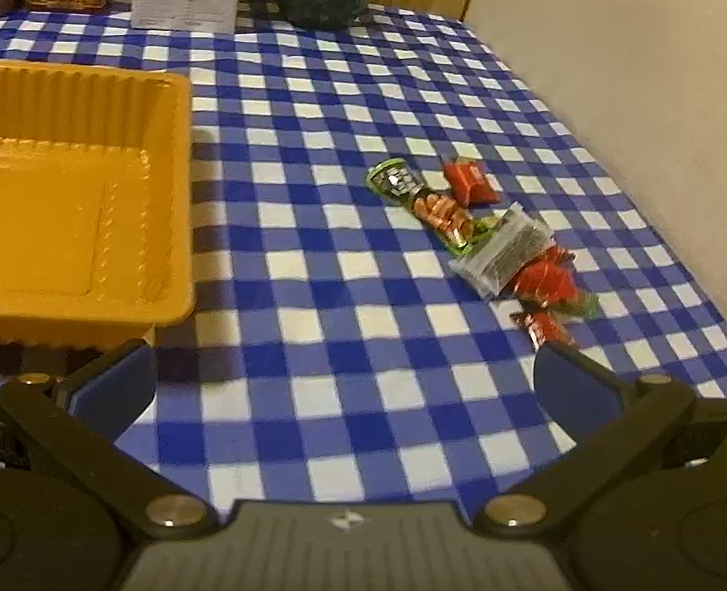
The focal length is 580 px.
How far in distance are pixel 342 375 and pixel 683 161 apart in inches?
17.37

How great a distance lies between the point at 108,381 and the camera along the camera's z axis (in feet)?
0.355

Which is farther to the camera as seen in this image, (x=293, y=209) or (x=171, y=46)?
(x=171, y=46)

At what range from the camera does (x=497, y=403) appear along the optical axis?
0.384 metres

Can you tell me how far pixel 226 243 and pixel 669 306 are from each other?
0.408m

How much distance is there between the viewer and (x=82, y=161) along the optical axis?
444mm

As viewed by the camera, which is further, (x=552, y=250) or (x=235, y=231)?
(x=552, y=250)

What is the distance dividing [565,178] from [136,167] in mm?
452

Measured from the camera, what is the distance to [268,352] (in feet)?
1.209

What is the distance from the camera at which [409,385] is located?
379 mm

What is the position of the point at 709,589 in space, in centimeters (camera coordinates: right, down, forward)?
(3.6, 3.2, 4.7)

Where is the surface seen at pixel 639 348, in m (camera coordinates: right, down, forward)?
(0.234, 0.052, 0.453)

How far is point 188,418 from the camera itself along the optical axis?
12.69 inches

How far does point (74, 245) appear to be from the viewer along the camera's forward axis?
382mm

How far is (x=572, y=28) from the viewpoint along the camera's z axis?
2.213 ft

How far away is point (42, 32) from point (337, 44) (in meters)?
0.386

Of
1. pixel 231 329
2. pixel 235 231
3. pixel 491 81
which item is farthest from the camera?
pixel 491 81

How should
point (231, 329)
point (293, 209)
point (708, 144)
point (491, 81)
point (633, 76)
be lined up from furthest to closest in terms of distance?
point (491, 81)
point (633, 76)
point (708, 144)
point (293, 209)
point (231, 329)

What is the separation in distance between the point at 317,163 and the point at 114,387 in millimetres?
437

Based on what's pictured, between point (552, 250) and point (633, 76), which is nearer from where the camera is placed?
point (552, 250)

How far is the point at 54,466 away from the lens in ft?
0.235

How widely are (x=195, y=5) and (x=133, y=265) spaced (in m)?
0.411

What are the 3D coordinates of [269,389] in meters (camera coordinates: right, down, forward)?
(-0.057, 0.058, 0.350)
